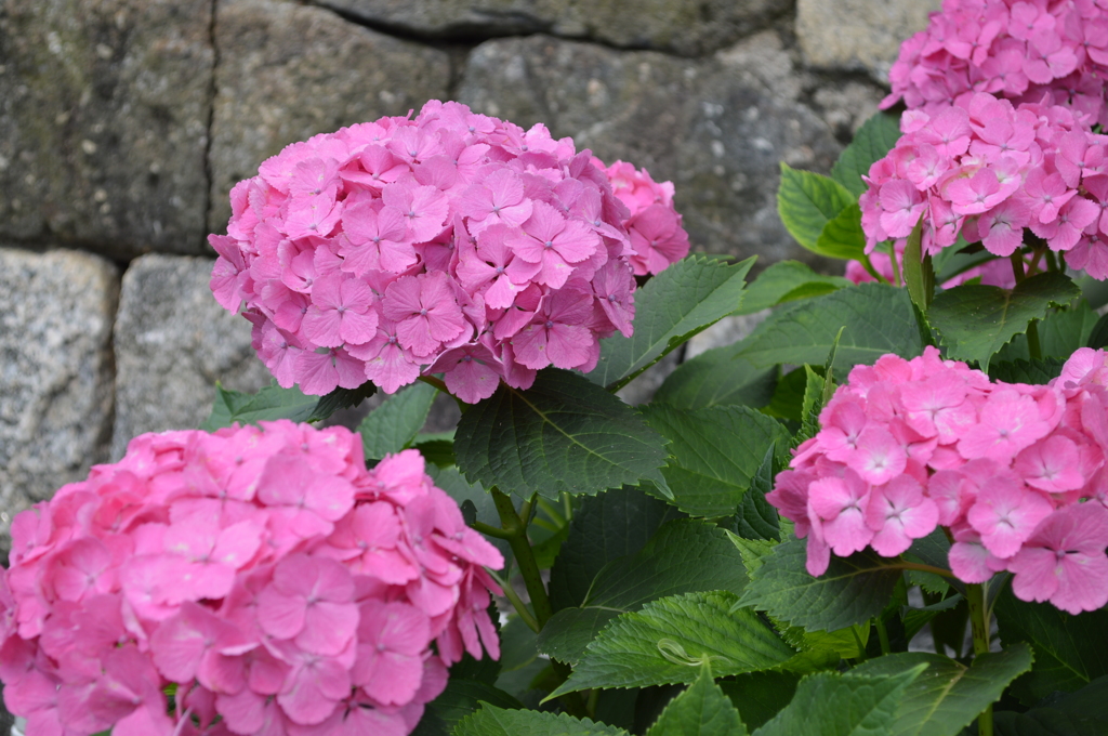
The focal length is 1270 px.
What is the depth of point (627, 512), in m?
0.62
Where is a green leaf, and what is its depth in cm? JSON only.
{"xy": [678, 644], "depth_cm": 47.7}
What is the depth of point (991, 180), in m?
0.55
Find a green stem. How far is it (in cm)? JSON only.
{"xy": [523, 554], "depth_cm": 56.6}
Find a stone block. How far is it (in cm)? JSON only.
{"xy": [671, 126], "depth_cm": 95.9}
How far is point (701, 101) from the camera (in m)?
0.96
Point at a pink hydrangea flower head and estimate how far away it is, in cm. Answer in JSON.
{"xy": [434, 250], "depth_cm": 48.8}
